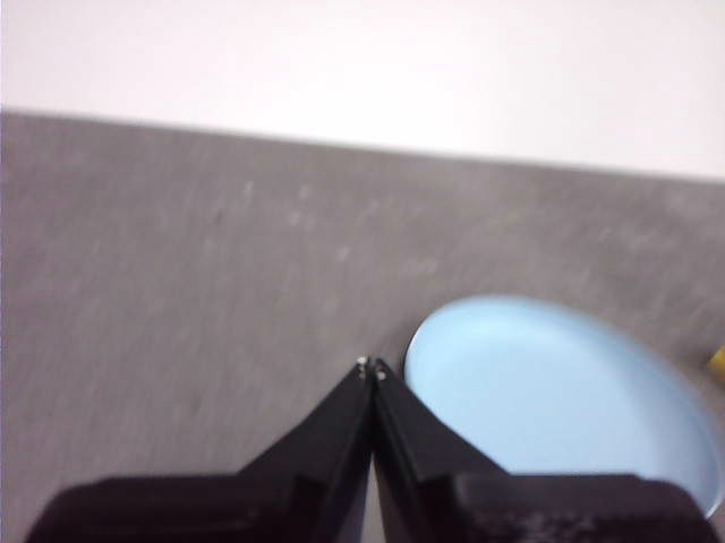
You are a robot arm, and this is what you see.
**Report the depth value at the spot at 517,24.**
74.6 cm, roughly.

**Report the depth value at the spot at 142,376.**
31.4 cm, roughly.

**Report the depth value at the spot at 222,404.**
30.5 cm, roughly.

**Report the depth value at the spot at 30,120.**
64.9 cm, roughly.

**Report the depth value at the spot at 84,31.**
64.3 cm, roughly.

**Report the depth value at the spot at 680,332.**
47.2 cm, roughly.

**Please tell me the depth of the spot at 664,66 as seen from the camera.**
Maybe 82.6 cm.

